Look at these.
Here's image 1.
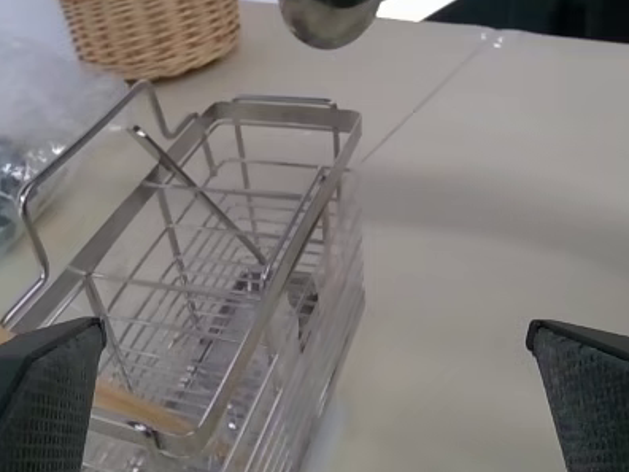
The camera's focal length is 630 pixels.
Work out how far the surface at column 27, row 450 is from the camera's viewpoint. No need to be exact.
3 inches
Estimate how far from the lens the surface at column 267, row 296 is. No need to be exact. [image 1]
8 inches
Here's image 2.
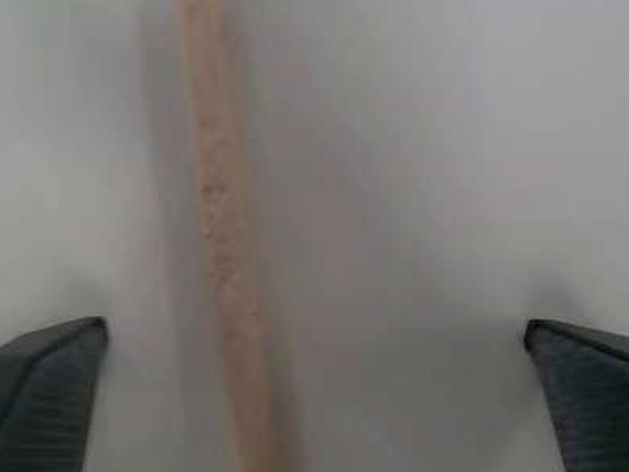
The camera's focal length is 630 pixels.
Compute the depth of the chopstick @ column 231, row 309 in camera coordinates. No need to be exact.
4 inches
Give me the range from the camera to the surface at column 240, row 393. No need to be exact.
4 inches
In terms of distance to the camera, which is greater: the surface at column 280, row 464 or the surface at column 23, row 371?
the surface at column 280, row 464
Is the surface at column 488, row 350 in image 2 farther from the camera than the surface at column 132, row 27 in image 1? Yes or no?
no
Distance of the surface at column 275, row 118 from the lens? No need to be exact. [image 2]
4 inches
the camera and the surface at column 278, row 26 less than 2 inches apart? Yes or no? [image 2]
no
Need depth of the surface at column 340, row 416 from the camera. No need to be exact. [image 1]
13 inches
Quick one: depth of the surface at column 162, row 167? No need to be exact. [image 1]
10 inches
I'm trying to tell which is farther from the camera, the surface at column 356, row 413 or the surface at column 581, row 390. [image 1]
the surface at column 356, row 413
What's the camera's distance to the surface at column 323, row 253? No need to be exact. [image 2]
4 inches
